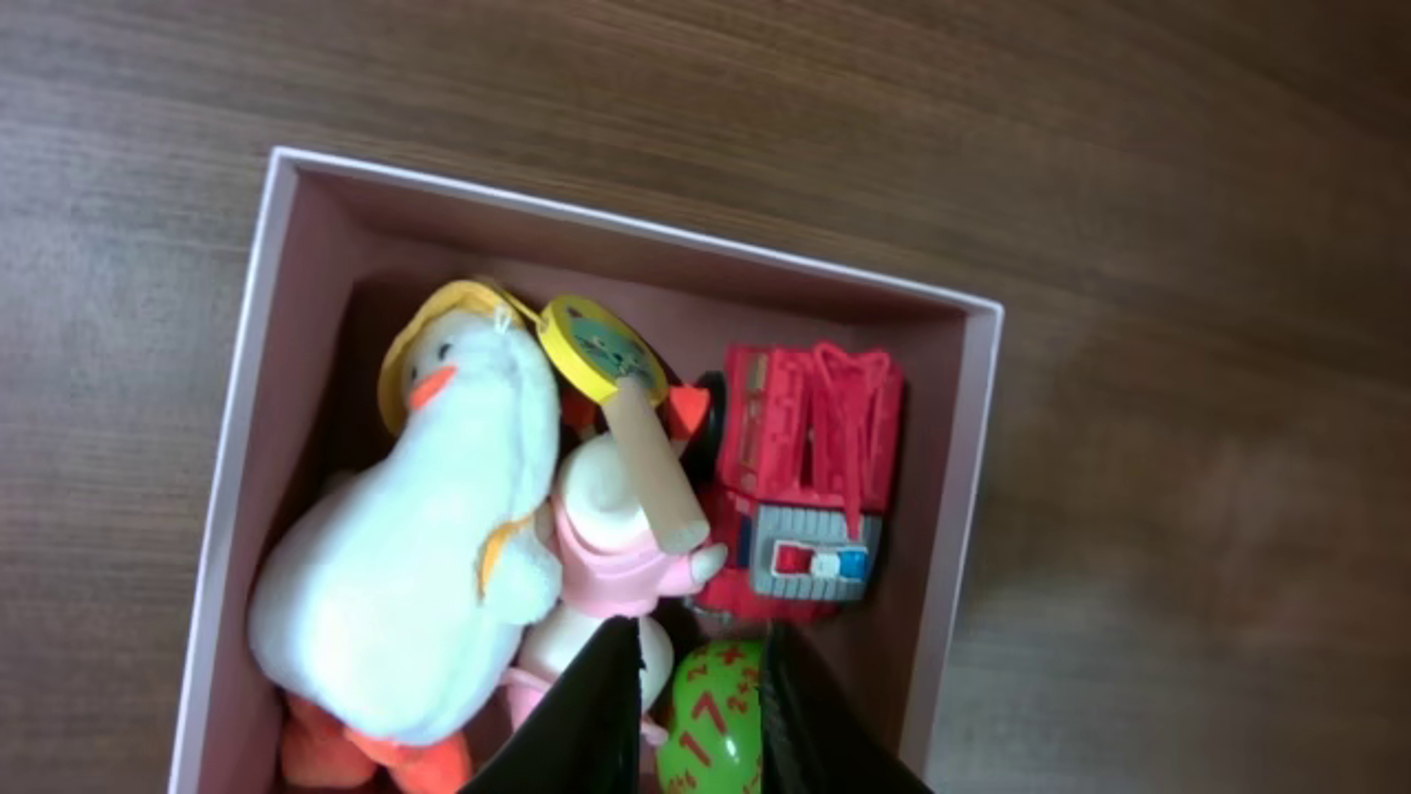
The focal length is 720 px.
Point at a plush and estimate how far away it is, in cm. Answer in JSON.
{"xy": [413, 574], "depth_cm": 19.0}
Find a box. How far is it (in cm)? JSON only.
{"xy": [305, 404], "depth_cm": 20.8}
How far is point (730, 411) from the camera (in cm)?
23.8
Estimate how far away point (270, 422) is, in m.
0.178
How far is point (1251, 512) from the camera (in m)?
0.352
